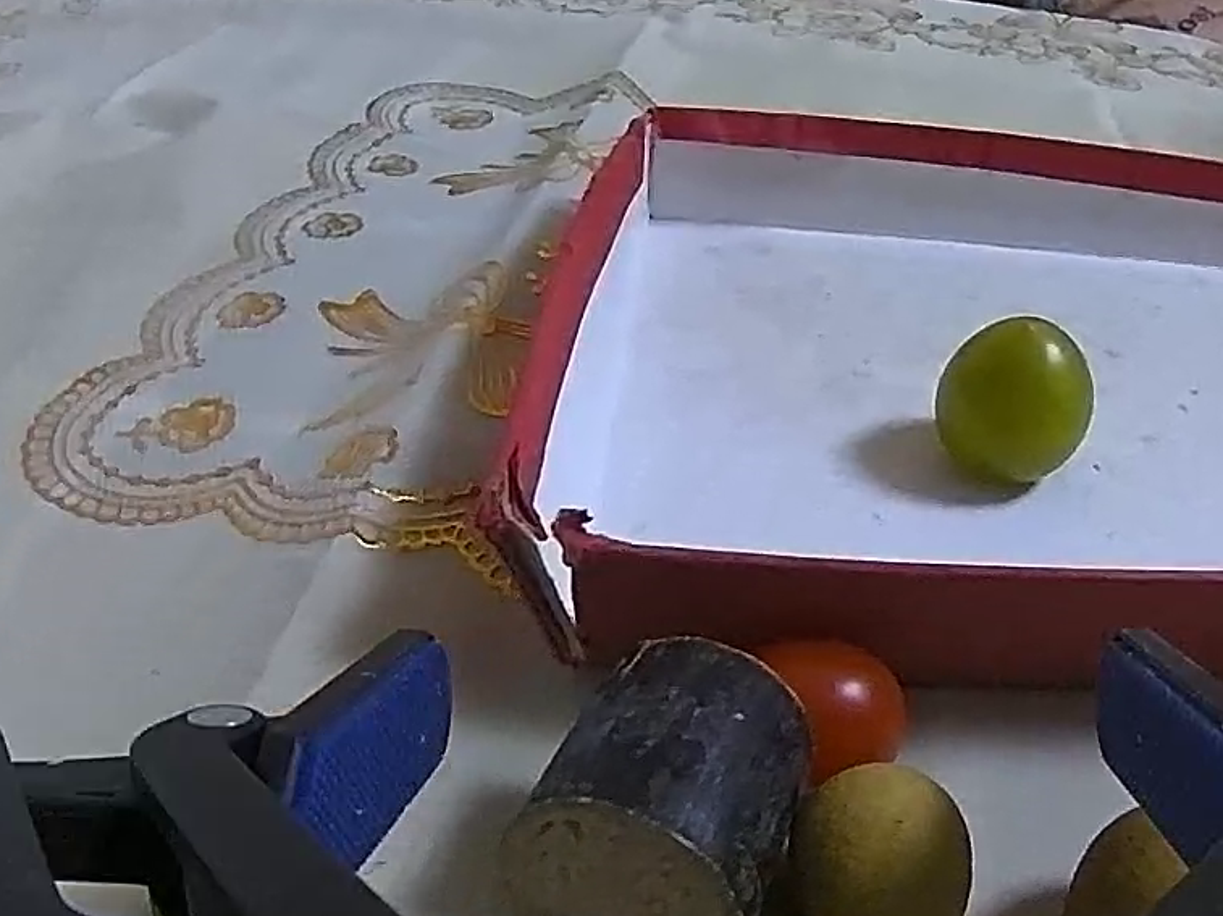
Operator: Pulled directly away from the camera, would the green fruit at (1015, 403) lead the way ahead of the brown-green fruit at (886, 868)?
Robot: yes
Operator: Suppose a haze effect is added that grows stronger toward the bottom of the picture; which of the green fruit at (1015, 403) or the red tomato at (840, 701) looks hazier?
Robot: the red tomato
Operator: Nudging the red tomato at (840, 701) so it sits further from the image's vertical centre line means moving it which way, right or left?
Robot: right
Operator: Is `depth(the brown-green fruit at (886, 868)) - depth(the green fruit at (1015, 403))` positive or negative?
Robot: negative
